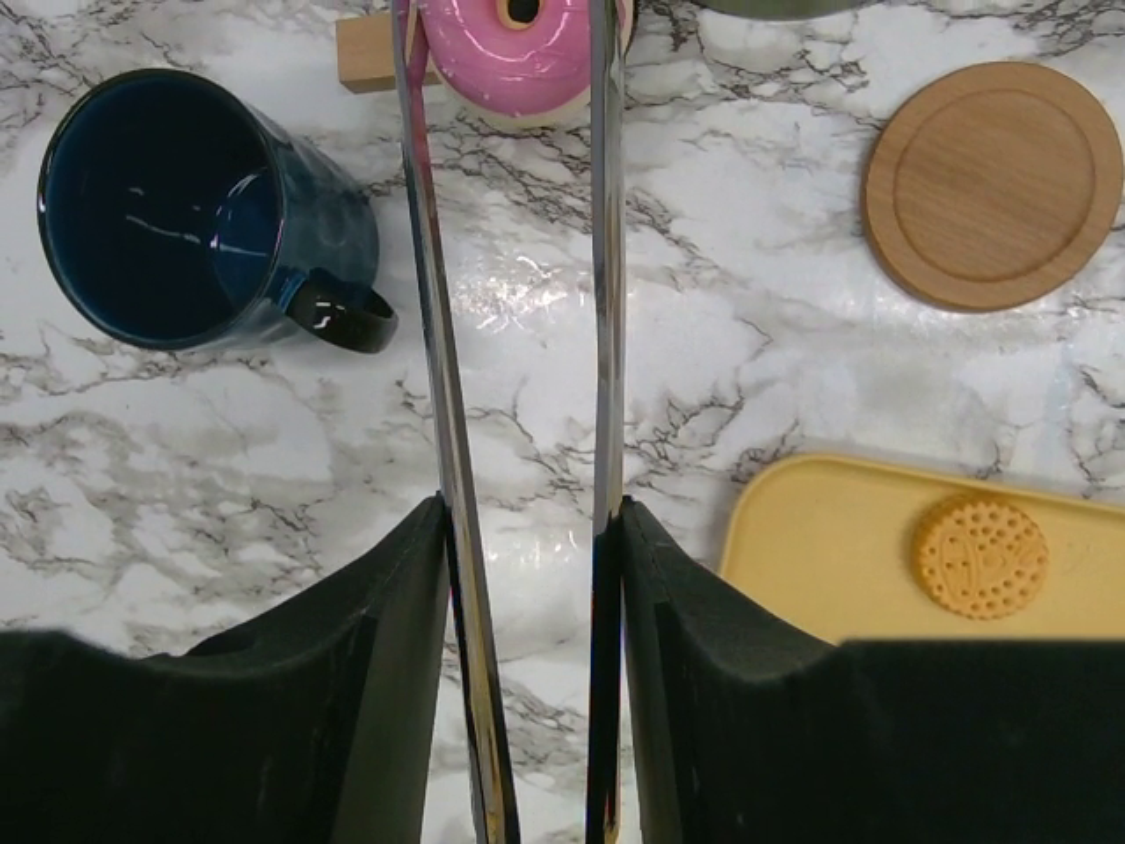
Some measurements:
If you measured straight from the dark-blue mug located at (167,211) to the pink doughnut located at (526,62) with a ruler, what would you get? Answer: 16.0 cm
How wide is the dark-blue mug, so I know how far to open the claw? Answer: 7.9 cm
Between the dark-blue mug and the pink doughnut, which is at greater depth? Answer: The dark-blue mug
